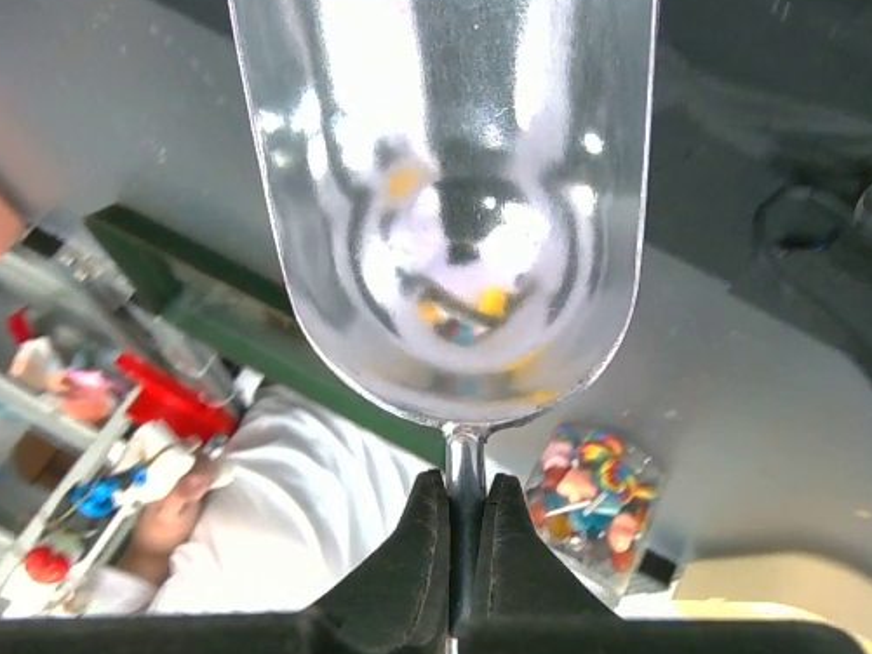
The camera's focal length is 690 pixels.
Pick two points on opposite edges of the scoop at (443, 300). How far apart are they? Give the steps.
True size ≈ 5.8 cm
Endpoints: (291, 300), (634, 300)
Size in pixels = 634 − 291 = 343 px
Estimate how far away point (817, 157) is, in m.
0.192
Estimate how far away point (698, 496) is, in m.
0.456
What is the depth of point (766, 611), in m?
0.480
